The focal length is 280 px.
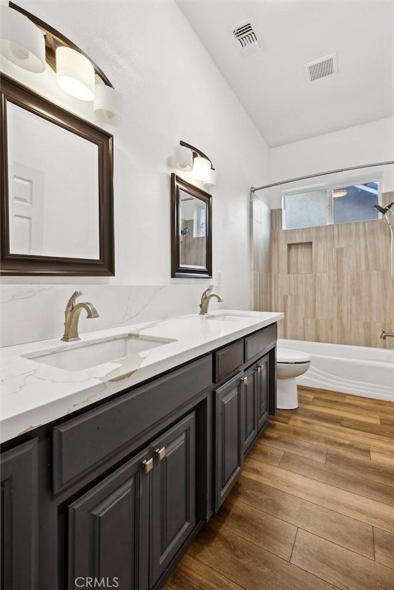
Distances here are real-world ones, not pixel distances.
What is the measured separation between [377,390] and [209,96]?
295 centimetres

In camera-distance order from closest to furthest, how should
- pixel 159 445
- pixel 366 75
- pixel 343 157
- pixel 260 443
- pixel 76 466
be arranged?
pixel 76 466, pixel 159 445, pixel 260 443, pixel 366 75, pixel 343 157

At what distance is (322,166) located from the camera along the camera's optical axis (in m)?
3.34

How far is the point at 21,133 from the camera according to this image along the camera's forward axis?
99cm

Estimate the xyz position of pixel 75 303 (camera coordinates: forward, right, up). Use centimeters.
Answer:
(113, -49, -4)

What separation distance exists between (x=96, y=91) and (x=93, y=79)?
0.15 ft

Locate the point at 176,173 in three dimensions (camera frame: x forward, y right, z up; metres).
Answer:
(1.80, -0.13, 0.78)

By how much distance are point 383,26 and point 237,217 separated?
66.1 inches

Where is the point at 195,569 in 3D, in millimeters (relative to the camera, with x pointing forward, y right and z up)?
(1018, -6, -1005)

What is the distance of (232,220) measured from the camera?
8.54ft

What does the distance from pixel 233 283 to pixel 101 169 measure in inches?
63.3

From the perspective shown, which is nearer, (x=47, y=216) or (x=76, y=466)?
(x=76, y=466)

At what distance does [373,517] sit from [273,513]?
0.45 metres

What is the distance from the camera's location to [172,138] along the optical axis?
5.81 feet

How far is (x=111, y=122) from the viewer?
1.25 m

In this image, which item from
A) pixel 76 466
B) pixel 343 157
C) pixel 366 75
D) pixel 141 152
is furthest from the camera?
pixel 343 157

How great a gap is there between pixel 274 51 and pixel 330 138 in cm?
145

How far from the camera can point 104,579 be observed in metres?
0.65

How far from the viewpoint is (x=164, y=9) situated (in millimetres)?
1722

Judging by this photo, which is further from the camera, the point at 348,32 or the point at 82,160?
the point at 348,32

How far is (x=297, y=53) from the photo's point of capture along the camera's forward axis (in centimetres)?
224

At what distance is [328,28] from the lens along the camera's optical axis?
2027 millimetres
